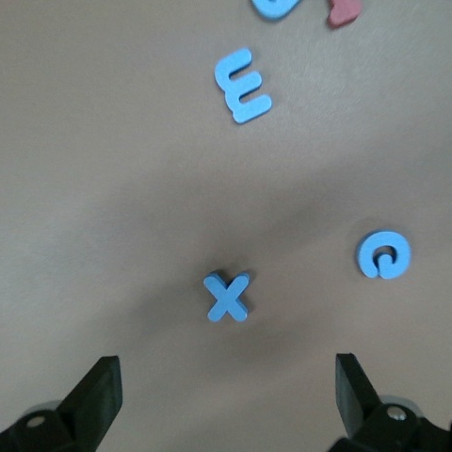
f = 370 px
Getting the fingertips onto the blue X-shaped letter requires moving 0.004 m left, 0.001 m up and 0.076 m forward.
